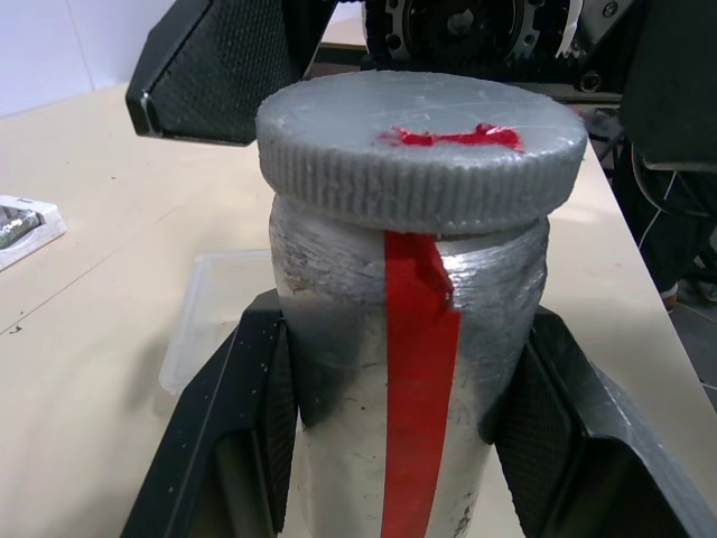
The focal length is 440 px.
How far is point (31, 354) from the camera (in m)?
0.25
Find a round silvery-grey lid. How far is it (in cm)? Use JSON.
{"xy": [374, 148], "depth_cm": 5.3}
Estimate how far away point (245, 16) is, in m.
0.07
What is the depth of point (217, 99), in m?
0.07
